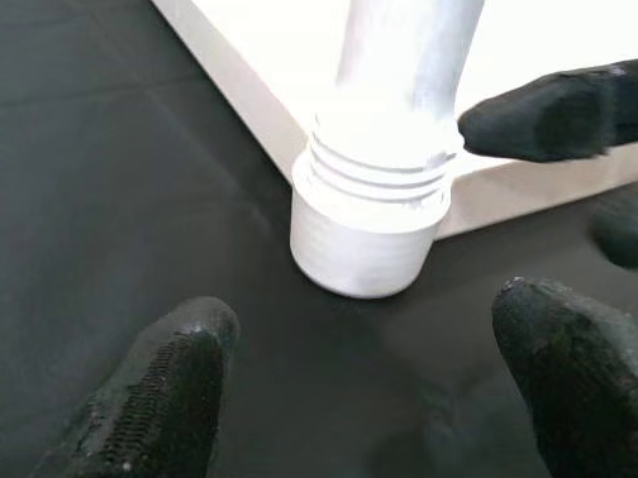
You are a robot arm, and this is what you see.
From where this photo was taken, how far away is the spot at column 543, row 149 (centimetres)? I'd say 15.4 centimetres.
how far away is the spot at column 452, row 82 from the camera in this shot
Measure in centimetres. 13.8 centimetres from the camera.
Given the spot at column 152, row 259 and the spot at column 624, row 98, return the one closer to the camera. The spot at column 624, row 98 is the nearer one.
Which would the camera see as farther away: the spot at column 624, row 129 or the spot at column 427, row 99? The spot at column 624, row 129 is the more distant one.
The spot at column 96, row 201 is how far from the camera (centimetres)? 19.8 centimetres, roughly.
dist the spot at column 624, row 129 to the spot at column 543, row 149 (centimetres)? I get 3.0 centimetres.
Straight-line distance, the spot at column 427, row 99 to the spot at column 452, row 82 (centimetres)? It's about 0.9 centimetres.
